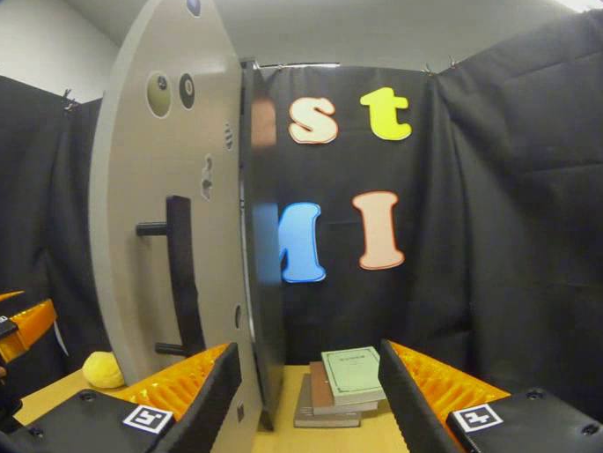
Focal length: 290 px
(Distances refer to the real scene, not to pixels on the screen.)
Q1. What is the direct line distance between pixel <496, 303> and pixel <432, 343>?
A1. 33cm

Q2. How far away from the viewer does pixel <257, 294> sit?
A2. 46cm

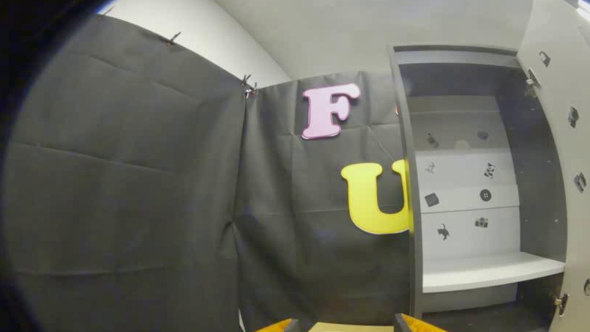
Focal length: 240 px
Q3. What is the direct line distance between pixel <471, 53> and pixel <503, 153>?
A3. 40cm

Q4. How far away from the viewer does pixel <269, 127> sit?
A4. 121cm

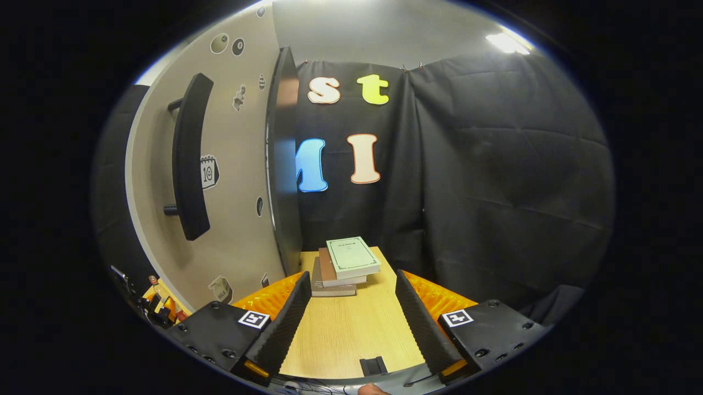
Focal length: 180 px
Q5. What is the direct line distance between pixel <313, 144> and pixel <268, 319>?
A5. 87cm

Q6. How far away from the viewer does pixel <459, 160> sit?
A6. 69cm

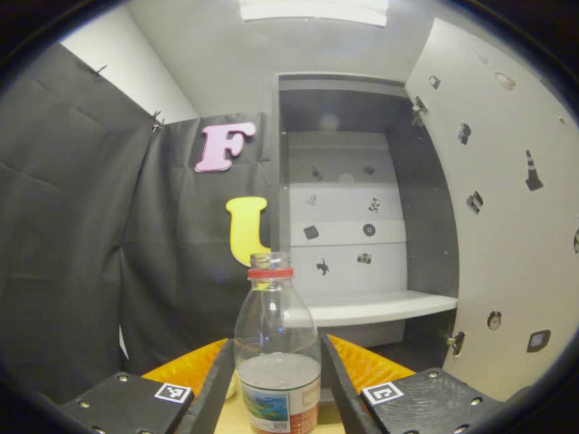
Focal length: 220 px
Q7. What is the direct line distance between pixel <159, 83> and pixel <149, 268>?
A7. 201cm

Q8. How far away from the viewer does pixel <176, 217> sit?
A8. 86cm

